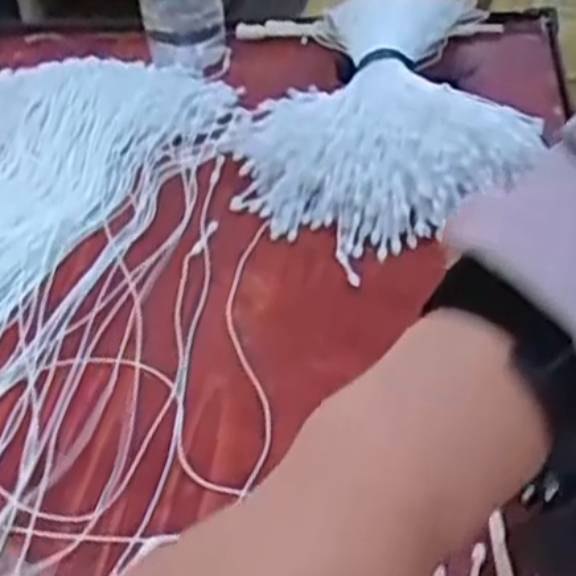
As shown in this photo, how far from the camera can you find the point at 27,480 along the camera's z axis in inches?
17.96

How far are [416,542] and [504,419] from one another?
1.76 inches

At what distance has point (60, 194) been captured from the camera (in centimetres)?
63.8

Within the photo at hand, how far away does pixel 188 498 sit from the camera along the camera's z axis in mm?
448

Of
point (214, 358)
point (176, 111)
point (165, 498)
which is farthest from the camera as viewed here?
point (176, 111)

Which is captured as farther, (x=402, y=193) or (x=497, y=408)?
(x=402, y=193)

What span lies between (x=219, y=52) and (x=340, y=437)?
0.550 meters

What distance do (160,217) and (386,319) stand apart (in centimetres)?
17.4

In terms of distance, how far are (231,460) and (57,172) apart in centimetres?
28.5

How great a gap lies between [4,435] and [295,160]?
24.8 cm

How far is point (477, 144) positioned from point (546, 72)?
18.1 centimetres

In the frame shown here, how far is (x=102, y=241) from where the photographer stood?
0.595 meters

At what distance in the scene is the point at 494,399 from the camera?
290mm

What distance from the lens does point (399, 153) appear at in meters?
0.574

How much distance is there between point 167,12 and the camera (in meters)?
0.782

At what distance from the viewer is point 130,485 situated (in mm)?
453

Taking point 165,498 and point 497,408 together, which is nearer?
point 497,408

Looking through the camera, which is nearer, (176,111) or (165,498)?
(165,498)

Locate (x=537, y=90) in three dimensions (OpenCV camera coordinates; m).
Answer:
(0.190, -0.151, 0.723)

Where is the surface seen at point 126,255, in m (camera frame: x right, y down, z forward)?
(-0.098, -0.020, 0.586)

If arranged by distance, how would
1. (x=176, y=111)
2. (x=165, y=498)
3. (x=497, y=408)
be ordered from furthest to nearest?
(x=176, y=111) > (x=165, y=498) > (x=497, y=408)

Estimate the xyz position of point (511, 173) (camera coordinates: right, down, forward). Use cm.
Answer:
(14.0, -7.1, 59.3)

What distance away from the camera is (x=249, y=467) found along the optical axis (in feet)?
1.478
